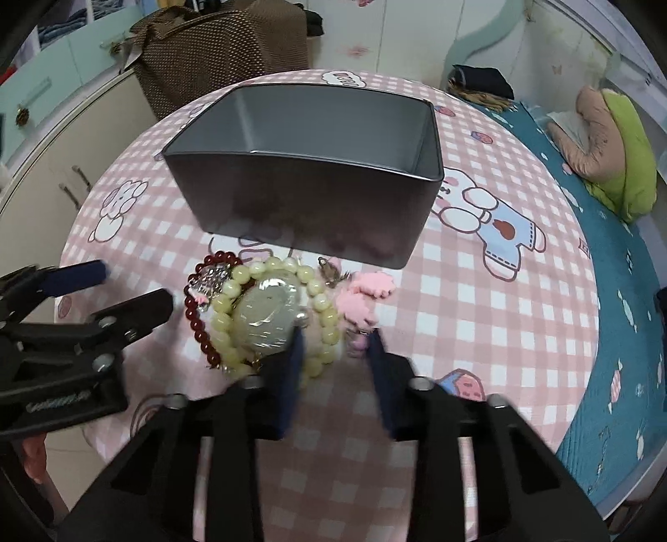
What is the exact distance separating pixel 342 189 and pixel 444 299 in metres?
0.087

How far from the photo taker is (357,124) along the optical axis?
16.5 centimetres

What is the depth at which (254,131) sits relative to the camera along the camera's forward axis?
0.187 metres

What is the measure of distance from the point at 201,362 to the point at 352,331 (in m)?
0.083

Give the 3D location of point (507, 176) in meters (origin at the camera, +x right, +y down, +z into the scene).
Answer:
(0.177, -0.096, 0.204)

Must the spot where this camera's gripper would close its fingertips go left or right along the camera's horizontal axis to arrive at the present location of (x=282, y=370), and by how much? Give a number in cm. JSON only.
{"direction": "left", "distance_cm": 1.9}

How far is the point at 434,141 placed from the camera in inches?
4.31

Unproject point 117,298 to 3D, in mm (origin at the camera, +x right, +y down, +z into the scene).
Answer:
(-154, 19, 135)

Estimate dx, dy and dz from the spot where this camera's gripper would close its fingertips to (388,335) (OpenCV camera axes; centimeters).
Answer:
(2.8, -0.3, 0.1)

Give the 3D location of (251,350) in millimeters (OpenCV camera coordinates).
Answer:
(-39, 37, 113)

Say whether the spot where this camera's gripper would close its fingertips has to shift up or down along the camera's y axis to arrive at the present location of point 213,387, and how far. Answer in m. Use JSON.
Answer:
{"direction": "down", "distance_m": 0.024}

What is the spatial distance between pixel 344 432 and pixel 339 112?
0.198 meters

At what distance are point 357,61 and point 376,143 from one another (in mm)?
1389

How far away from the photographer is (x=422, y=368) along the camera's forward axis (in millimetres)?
121

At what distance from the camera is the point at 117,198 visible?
18.6 cm

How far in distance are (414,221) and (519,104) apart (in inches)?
69.82

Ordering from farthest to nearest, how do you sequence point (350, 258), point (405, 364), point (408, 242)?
1. point (350, 258)
2. point (408, 242)
3. point (405, 364)

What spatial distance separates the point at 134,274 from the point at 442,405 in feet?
0.651

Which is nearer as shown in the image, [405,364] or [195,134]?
[405,364]

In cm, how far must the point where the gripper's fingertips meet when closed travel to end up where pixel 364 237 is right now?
5.6

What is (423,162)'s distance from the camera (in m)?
0.142

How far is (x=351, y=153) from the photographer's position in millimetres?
190

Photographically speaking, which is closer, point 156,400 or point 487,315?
point 156,400

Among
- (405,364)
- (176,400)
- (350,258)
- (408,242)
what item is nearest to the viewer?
(176,400)

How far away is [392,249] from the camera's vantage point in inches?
5.30

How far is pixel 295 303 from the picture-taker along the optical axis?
123mm

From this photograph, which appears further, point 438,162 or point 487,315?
point 487,315
